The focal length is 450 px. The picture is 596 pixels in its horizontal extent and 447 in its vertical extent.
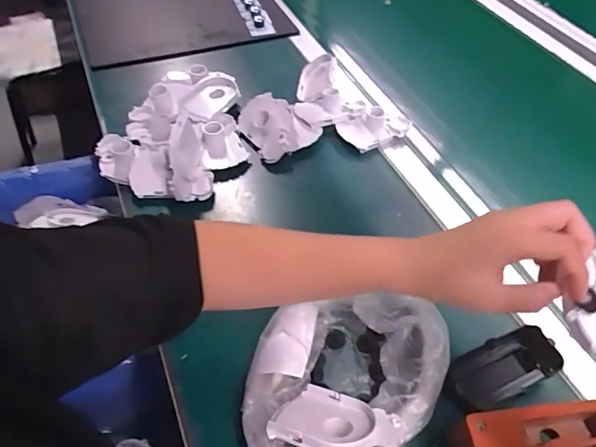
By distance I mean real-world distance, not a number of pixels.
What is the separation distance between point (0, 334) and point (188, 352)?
0.232 meters

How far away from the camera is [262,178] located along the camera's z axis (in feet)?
1.981

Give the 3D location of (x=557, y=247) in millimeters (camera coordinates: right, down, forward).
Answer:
(157, 15, 263)

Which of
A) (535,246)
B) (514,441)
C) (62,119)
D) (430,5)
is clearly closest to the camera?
(535,246)

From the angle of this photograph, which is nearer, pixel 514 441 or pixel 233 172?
pixel 514 441

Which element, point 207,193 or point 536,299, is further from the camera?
point 207,193

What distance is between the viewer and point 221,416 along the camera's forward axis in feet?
1.294

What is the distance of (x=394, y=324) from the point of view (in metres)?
0.405

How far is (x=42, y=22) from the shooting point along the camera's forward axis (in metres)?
1.289

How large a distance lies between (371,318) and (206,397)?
0.550ft

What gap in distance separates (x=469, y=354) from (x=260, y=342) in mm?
200

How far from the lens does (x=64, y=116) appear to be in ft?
4.835

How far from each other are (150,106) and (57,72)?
0.679 metres

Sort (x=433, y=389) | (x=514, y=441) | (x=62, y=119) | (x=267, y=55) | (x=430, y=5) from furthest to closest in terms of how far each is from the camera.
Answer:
1. (x=62, y=119)
2. (x=430, y=5)
3. (x=267, y=55)
4. (x=433, y=389)
5. (x=514, y=441)

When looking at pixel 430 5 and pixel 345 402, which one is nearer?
pixel 345 402

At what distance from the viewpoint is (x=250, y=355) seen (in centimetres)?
43.1

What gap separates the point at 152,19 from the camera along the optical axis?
1199mm

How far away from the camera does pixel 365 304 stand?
0.403 m

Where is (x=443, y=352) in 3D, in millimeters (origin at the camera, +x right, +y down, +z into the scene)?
(126, 111, 375)

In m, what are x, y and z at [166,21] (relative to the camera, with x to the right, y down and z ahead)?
(-0.329, -0.507, 1.157)

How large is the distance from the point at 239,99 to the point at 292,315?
36.2 cm

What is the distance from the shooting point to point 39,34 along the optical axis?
4.144ft

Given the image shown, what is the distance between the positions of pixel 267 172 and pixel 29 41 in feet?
3.390
